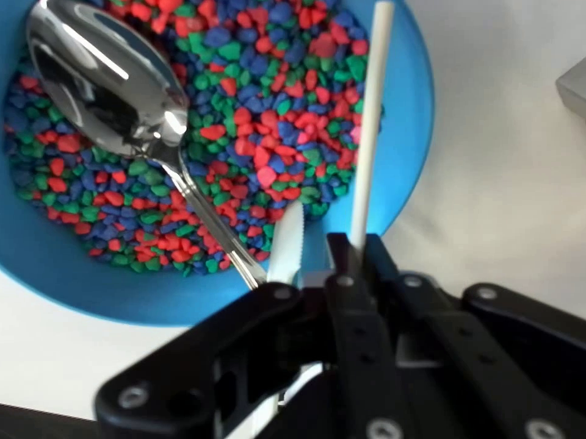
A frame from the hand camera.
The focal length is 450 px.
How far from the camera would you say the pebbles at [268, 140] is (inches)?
7.3 inches
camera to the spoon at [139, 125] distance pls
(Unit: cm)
16.1 centimeters
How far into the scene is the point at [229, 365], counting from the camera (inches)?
3.8 inches
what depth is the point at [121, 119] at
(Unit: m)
0.158 meters
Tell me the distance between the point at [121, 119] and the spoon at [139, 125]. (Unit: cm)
0.6 centimeters
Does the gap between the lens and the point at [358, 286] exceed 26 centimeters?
No
